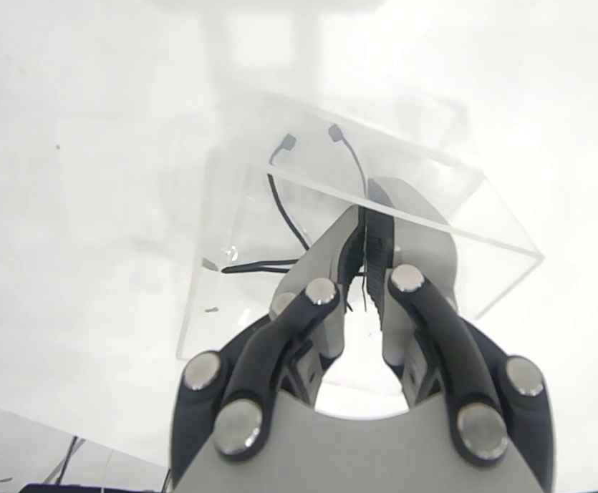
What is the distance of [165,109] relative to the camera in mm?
109

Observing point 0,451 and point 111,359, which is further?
point 0,451

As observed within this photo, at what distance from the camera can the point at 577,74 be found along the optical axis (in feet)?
0.251

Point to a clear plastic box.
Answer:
(494, 220)

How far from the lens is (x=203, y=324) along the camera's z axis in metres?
0.197

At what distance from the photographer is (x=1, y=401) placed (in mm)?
286

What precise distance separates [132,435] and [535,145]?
367 mm

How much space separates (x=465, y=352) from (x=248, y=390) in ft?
0.150

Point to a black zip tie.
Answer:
[354, 161]

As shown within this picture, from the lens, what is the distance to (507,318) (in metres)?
0.162

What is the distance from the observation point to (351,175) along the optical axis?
11.4 cm

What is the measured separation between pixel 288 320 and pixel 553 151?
10.5 cm

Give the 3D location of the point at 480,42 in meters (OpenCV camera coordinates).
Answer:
(0.052, -0.059, 0.076)

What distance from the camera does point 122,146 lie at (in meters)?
0.122

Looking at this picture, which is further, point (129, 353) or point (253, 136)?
point (129, 353)

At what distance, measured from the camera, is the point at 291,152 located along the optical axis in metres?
0.112

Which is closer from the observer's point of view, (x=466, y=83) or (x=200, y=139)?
(x=466, y=83)

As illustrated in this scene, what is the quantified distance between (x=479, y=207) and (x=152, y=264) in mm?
147

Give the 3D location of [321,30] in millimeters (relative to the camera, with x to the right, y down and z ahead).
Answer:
(6, -62, 83)
